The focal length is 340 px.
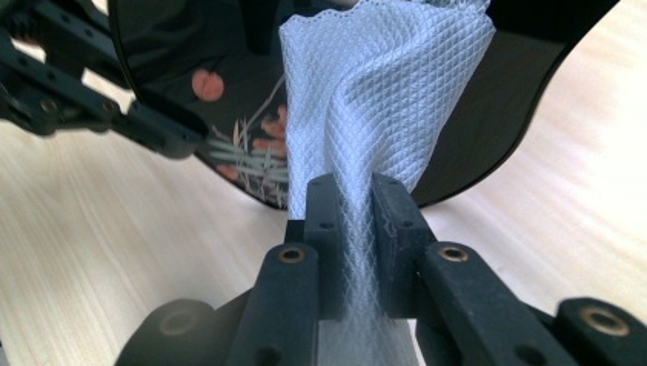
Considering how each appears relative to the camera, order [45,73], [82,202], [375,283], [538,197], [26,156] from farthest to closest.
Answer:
[26,156], [82,202], [538,197], [45,73], [375,283]

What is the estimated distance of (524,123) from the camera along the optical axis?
0.533 feet

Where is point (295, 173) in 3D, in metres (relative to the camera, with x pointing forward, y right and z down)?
(0.123, -0.010, -0.004)

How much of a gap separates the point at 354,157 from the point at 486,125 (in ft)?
0.322

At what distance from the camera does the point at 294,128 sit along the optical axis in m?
0.126

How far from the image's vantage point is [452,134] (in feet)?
0.552

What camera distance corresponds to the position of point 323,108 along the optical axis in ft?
0.385

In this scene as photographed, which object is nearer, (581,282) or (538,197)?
(581,282)

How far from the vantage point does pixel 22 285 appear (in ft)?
0.777

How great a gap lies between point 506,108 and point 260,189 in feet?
0.496

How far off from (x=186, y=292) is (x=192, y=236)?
40 mm

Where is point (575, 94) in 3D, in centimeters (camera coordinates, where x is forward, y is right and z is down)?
(27.4, 20.8, -7.3)

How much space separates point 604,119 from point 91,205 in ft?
1.347

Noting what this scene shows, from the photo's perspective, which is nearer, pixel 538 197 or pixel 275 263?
pixel 275 263

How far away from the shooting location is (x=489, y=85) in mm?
144

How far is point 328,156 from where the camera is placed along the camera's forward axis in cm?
10.8

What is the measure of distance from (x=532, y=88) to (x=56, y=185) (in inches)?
13.25

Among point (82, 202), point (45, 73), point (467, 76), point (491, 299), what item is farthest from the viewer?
point (82, 202)

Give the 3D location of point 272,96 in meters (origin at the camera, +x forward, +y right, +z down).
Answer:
(0.156, -0.024, -0.041)

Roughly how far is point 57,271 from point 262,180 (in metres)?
0.168

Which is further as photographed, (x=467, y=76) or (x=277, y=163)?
(x=277, y=163)

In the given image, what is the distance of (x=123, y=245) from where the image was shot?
0.244 m

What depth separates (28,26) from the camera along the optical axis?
0.495 ft
